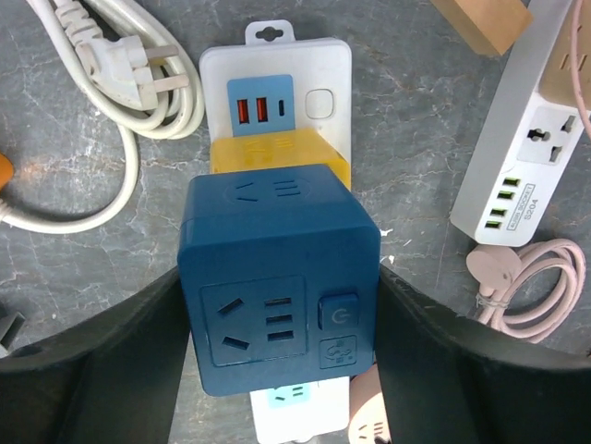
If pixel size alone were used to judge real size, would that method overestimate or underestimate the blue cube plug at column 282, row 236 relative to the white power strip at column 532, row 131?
overestimate
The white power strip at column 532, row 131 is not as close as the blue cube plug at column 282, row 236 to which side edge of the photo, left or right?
left
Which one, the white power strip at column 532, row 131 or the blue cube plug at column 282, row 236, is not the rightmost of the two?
the blue cube plug
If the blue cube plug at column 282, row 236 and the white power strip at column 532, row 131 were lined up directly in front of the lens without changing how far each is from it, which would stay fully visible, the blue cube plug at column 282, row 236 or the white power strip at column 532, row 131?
the blue cube plug
